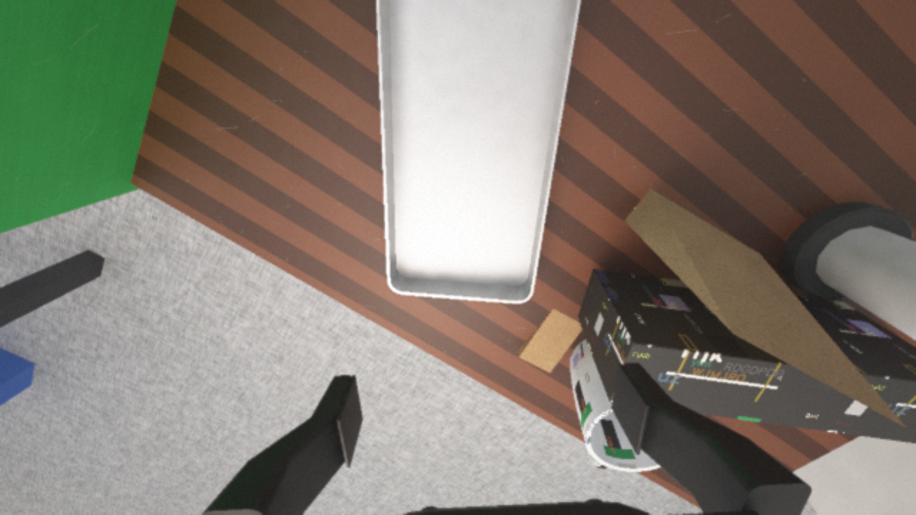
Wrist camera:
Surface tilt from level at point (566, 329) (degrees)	10
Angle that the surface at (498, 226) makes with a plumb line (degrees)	90
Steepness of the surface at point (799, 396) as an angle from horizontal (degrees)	0
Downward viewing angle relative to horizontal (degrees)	64
